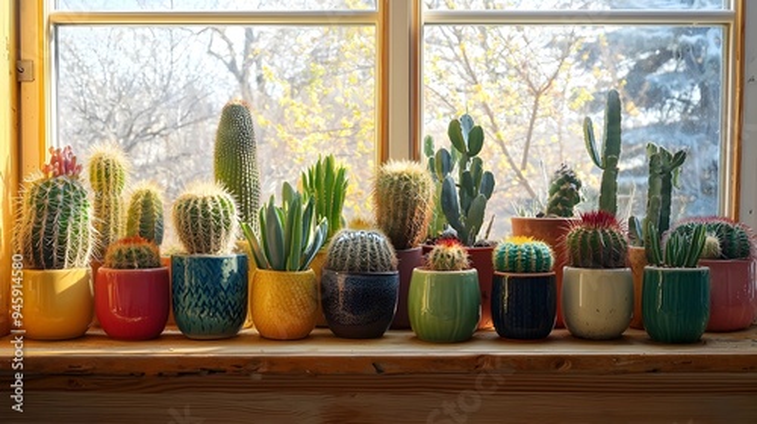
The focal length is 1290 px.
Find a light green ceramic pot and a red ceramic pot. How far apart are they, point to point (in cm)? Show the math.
Light green ceramic pot: at (444, 305), depth ≈ 159.5 cm
Red ceramic pot: at (132, 302), depth ≈ 160.4 cm
Gap across the image ≈ 38.6 cm
Depth gap = 160.4 - 159.5 = 0.9 cm
Straight-line distance = √(gap across the image² + depth gap²) = √(38.6² + 0.9²) = 38.6 cm
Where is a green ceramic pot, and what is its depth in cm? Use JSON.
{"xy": [676, 303], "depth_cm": 159.7}
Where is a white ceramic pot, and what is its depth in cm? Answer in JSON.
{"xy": [597, 302], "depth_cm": 161.2}
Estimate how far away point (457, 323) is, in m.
1.60
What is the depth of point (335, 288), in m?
1.62
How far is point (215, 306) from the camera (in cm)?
160.8
